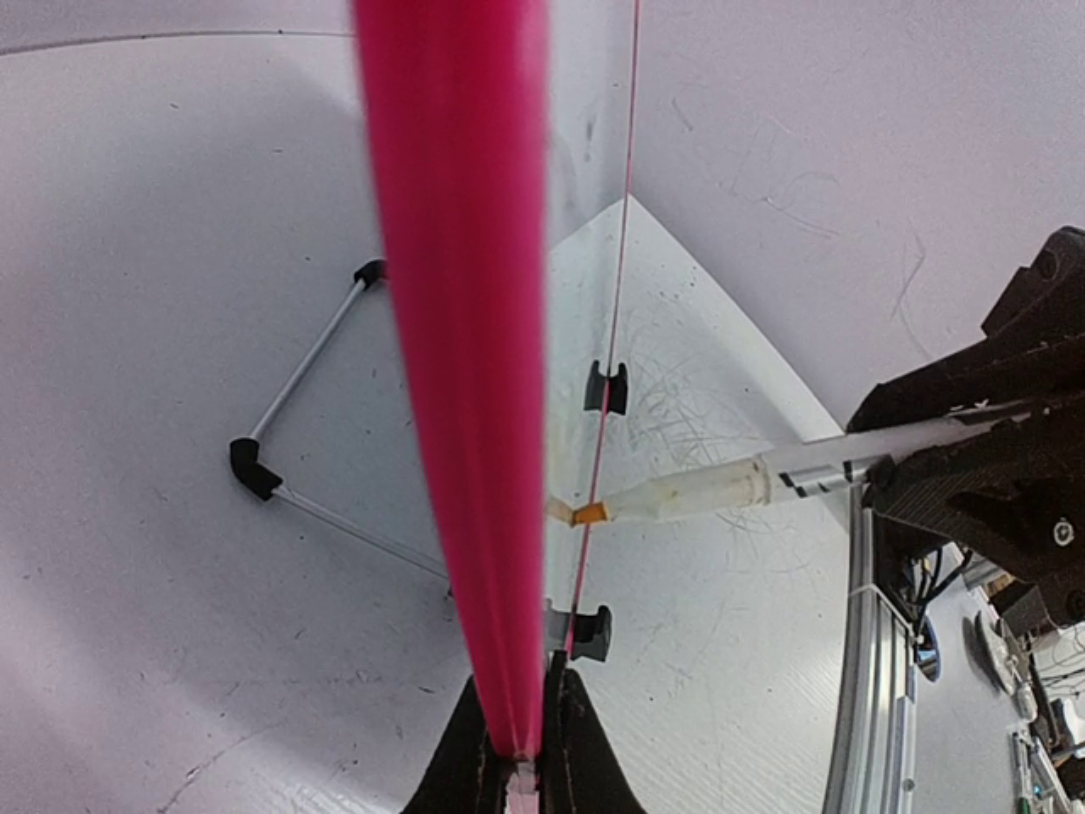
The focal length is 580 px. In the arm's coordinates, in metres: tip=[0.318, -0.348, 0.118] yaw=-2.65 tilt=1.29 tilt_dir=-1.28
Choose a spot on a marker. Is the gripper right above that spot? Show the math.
Marker: pixel (819, 467)
Where the gripper would land: (334, 751)
Error right in the picture ≈ 0.032 m
Error up in the picture ≈ 0.030 m
Picture right, in the arm's axes = (cos(yaw), sin(yaw)) = (cos(-2.65), sin(-2.65)) = (-0.882, -0.472)
Picture up, in the arm's axes = (-sin(yaw), cos(yaw)) = (0.472, -0.882)
Move = error right × picture right + error up × picture up = 0.032 × (-0.882, -0.472) + 0.030 × (0.472, -0.882) = (-0.014, -0.042) m
Goal = tip + move = (0.318, -0.348) + (-0.014, -0.042) = (0.304, -0.390) m
Distance to move = √((-0.014)² + (-0.042)²) = 0.044 m
Lined up (within 0.02 m)? 0.044 ≥ 0.02, so no
